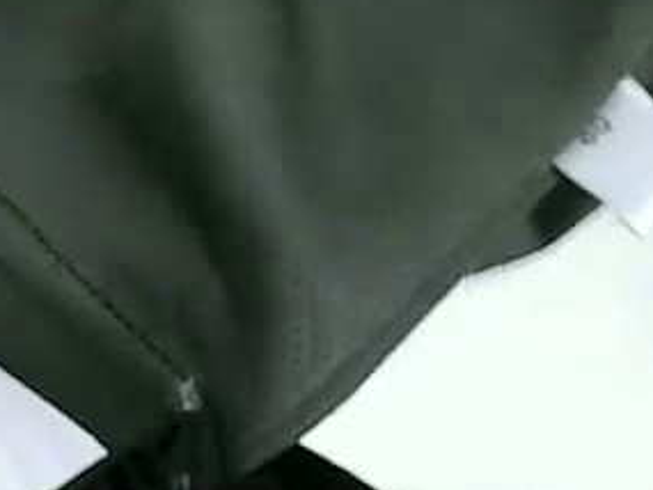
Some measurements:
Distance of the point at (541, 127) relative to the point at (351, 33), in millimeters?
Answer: approximately 35 mm
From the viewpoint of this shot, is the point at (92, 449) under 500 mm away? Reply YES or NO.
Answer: YES
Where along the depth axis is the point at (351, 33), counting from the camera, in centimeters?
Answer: approximately 17.5 cm
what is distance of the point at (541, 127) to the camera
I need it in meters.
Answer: approximately 0.174 m
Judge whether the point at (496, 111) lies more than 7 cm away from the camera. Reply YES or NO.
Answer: YES
